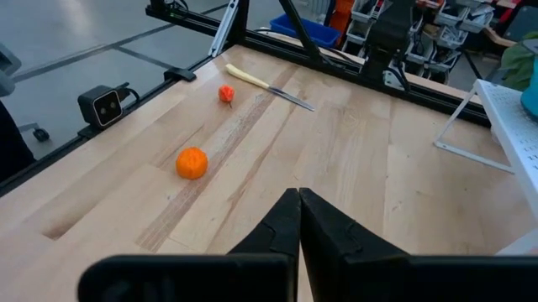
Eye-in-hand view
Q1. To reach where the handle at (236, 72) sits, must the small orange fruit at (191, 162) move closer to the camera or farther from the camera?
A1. farther

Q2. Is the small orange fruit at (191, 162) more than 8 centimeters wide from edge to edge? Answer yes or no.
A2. no

